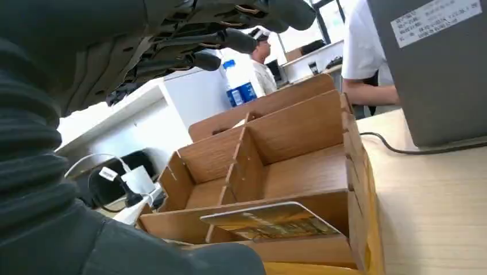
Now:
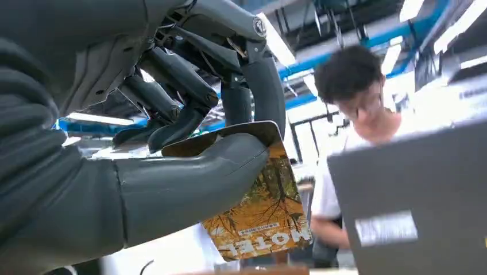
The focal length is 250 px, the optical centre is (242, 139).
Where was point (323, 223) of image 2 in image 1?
[354, 85]
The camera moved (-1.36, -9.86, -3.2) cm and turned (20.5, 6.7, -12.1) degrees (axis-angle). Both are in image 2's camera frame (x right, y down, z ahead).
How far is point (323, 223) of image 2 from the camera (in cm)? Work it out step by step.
In image 1: (354, 85)
Lens distortion: small
Without the rotation = (354, 85) rotated by (-20.5, -6.7, 12.1) degrees = (320, 196)
Shift in y = 196 − 223 = -27 px
Pixels from centre = 196 − 139 = 57 px
Depth = (focal length × move down − pixels from centre × move ahead) / shift = (250 × (-9.86) − 57 × (-3.2)) / (-27) = (-2465 − (-182.4)) / (-27) = -2282.6 / (-27) = 84.5 cm
